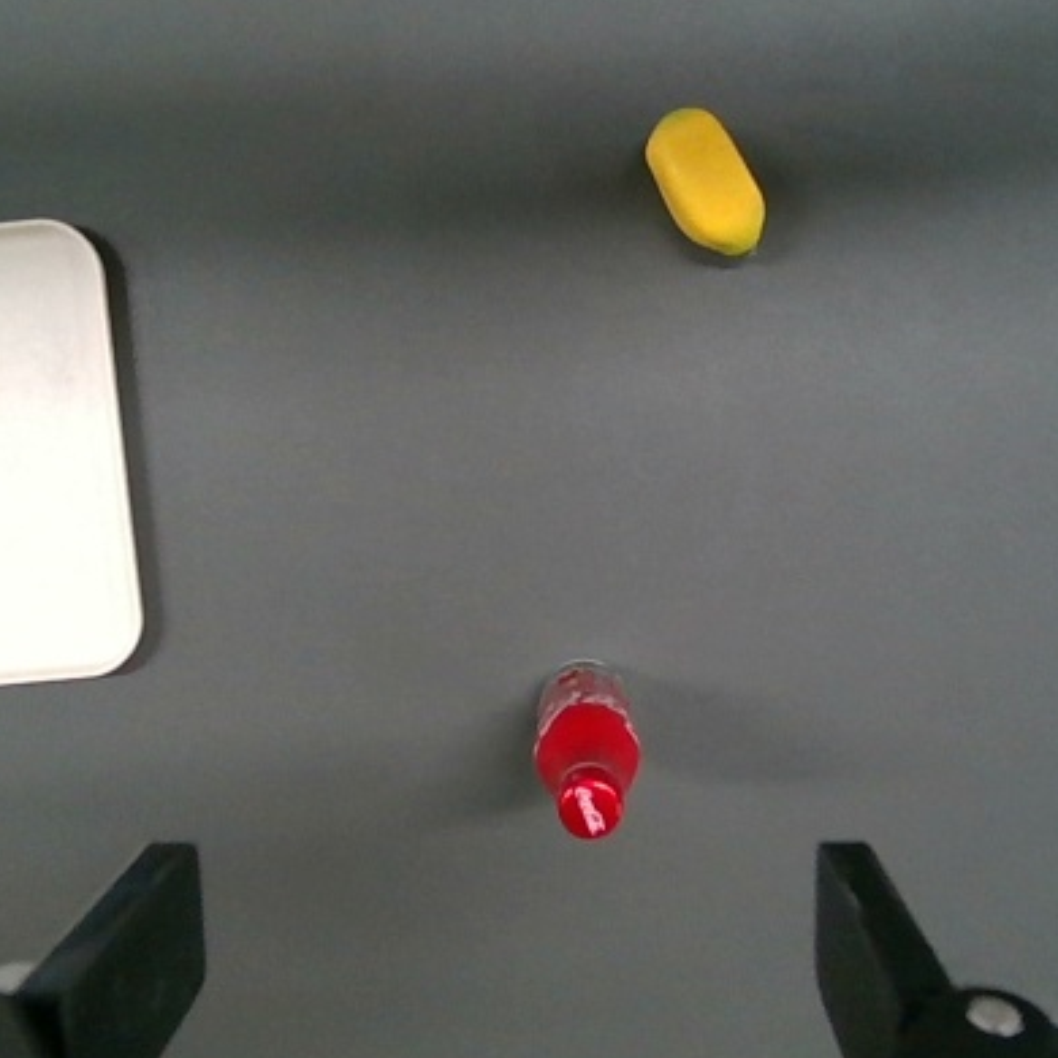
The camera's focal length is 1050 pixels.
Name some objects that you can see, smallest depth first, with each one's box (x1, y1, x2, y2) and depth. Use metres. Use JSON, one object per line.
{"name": "red bottle", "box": [534, 662, 640, 841], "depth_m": 0.466}
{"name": "yellow object", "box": [646, 109, 765, 258], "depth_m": 0.562}

